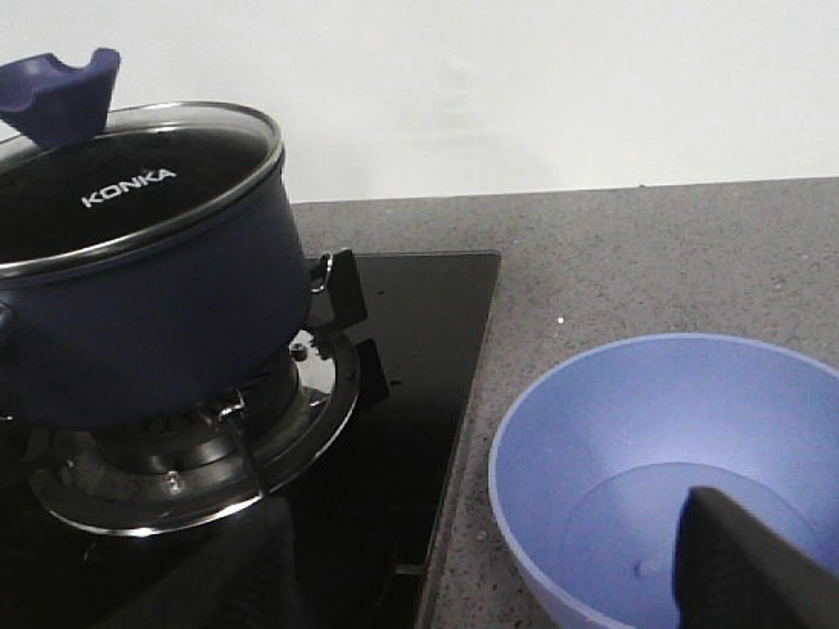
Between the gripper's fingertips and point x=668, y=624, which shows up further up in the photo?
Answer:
The gripper's fingertips.
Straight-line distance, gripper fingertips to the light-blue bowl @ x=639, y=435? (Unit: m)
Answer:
~0.232 m.
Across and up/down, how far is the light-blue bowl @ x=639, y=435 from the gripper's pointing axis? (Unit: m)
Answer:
Right: 0.069 m, then down: 0.088 m.
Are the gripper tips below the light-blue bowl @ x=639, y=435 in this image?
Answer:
Yes.
